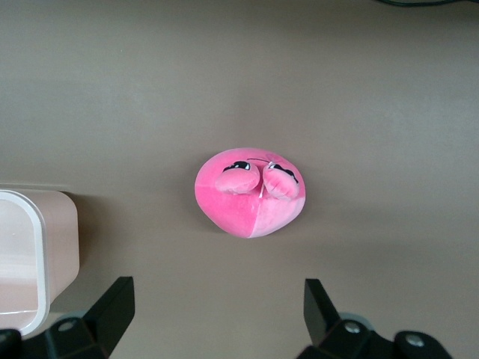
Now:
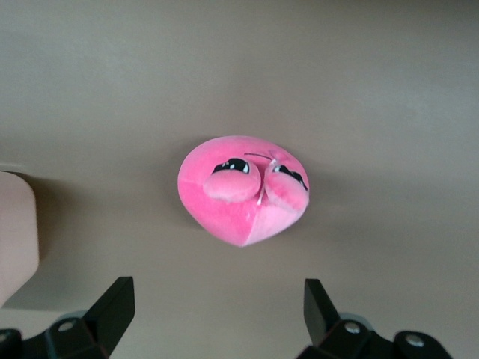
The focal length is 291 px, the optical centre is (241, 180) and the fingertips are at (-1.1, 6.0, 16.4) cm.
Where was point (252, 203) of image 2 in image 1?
[255, 197]
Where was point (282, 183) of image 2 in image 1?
[276, 176]
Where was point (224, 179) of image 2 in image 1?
[230, 175]
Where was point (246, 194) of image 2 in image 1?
[248, 185]
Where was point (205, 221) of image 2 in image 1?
[218, 218]
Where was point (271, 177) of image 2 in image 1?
[267, 172]
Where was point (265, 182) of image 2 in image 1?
[263, 177]
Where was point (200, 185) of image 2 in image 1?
[212, 187]
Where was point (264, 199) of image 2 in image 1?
[264, 193]
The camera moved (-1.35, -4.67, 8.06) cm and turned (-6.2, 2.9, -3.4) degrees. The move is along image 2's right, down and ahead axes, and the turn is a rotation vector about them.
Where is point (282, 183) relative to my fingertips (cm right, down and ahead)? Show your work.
In image 1: (276, 176)
Lens distortion: small
Corrected for the turn = (276, 176) rotated by (6.2, -2.9, 3.4) degrees = (262, 146)
Shift in y = 146 - 183 = -37 px
Pixels from centre = 146 - 180 = -34 px
Depth = (focal length * move down - pixels from centre * move ahead) / shift = (291 * (-4.67) - (-34) * 8.06) / (-37) = (-1358.97 - (-274.04)) / (-37) = -1084.93 / (-37) = 29.3 cm
Right of the camera = (x - centre x) * depth / focal length = (282 - 241) * 29.3 / 291 = 4.1 cm
Down from the camera = (y - centre y) * depth / focal length = (183 - 180) * 29.3 / 291 = 0.3 cm
From the fingertips = (right, down, depth) - fingertips = (4.1, 0.3, 29.3) - (-1.1, 6.0, 16.4) = (5.2, -5.7, 12.9) cm
Would the fingertips close on that exact spot? no
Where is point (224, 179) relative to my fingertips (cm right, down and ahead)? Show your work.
In image 1: (230, 175)
Lens distortion: small
Corrected for the turn = (230, 175) rotated by (6.2, -2.9, 3.4) degrees = (216, 142)
Shift in y = 142 - 179 = -37 px
Pixels from centre = 142 - 180 = -38 px
Depth = (focal length * move down - pixels from centre * move ahead) / shift = (291 * (-4.67) - (-38) * 8.06) / (-37) = (-1358.97 - (-306.28)) / (-37) = -1052.69 / (-37) = 28.5 cm
Right of the camera = (x - centre x) * depth / focal length = (224 - 241) * 28.5 / 291 = -1.7 cm
Down from the camera = (y - centre y) * depth / focal length = (179 - 180) * 28.5 / 291 = -0.1 cm
From the fingertips = (right, down, depth) - fingertips = (-1.7, -0.1, 28.5) - (-1.1, 6.0, 16.4) = (-0.6, -6.1, 12.1) cm
Would the fingertips close on that exact spot? no
